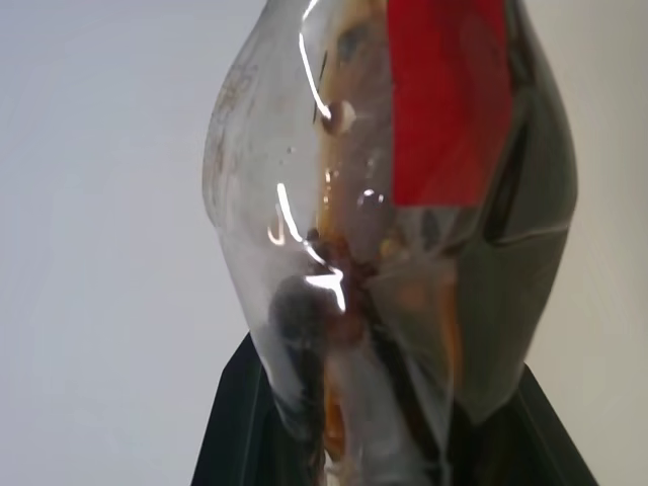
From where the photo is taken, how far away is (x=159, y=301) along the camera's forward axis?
0.389m

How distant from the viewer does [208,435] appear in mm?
66

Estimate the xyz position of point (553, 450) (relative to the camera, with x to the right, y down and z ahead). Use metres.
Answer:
(0.037, 0.033, 0.064)

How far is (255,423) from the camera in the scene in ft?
0.203

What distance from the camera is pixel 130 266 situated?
0.393m

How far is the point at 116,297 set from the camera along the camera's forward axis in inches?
15.44

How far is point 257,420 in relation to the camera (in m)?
0.062

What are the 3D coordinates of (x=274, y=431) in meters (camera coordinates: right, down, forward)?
(-0.008, 0.029, 0.062)

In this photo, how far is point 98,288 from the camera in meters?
0.393

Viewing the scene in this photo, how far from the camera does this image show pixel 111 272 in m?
0.394

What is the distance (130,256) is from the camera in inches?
15.49
